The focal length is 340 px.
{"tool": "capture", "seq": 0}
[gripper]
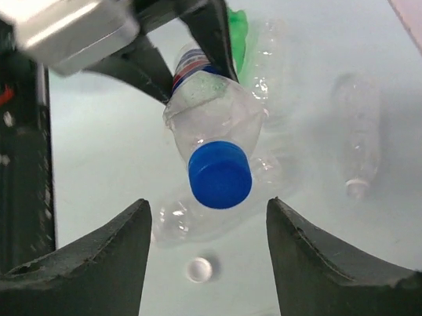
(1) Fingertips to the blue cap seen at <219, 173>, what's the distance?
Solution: 0.017m
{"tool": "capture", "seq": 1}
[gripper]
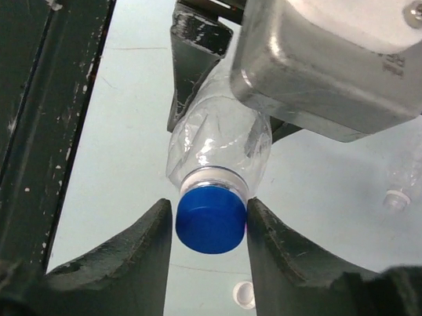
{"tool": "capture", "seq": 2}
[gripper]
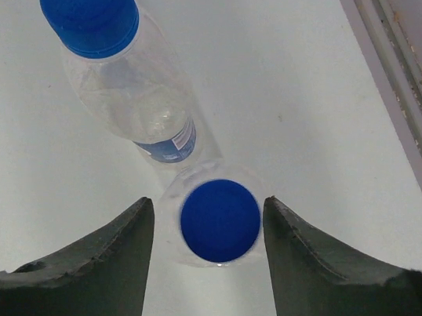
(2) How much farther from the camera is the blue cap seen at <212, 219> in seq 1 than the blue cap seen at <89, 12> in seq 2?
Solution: 0.021m
